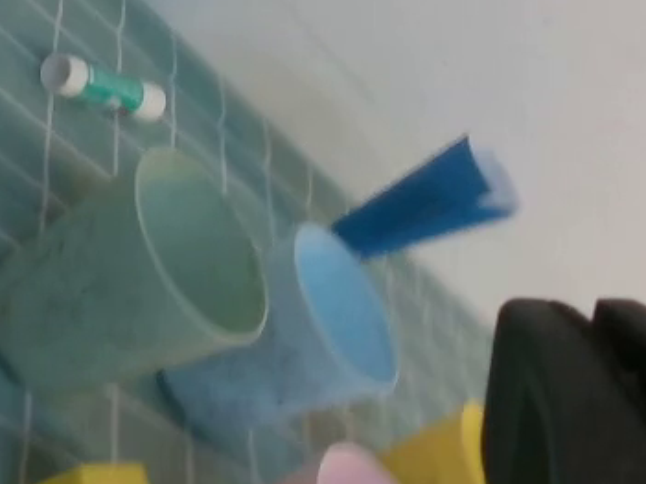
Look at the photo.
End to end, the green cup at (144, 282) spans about 4 inches.
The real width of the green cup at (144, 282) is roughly 3 inches.
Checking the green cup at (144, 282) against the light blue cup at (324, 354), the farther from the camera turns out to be the light blue cup.
